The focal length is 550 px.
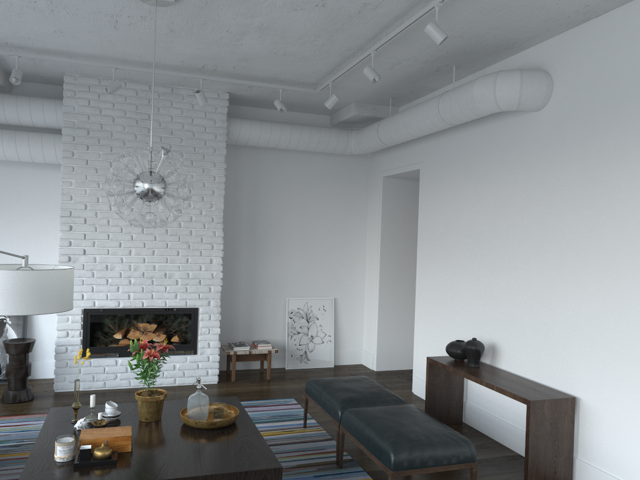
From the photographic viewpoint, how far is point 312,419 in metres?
4.99

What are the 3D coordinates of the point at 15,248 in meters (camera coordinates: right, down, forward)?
(-3.28, 0.09, 5.99)

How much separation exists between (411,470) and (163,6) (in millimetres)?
3390

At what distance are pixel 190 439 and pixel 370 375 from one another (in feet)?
12.1

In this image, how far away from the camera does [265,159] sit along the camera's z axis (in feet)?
22.5

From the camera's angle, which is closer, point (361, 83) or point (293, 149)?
point (361, 83)

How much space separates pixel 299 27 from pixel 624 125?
2.35m

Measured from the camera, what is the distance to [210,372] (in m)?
6.09

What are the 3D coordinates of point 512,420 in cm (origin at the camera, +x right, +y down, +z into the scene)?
(156, 146, 449)

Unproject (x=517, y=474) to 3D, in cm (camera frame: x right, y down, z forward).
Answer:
(142, 168, 398)

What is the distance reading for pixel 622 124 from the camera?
3.56 m

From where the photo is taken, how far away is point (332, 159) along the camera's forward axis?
282 inches

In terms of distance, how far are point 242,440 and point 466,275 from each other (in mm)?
2703

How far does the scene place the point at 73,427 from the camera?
3.49 metres

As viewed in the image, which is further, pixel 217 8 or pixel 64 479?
pixel 217 8

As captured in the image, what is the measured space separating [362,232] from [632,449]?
4349mm

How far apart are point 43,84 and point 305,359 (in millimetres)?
4374

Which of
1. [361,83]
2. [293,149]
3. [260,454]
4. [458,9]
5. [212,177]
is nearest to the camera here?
[260,454]

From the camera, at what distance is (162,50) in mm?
4805

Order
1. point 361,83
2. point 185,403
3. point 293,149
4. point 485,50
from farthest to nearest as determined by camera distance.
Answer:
point 293,149, point 361,83, point 485,50, point 185,403

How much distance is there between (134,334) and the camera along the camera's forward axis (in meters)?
5.84

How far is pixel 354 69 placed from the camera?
513cm

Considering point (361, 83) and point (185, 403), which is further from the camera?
point (361, 83)
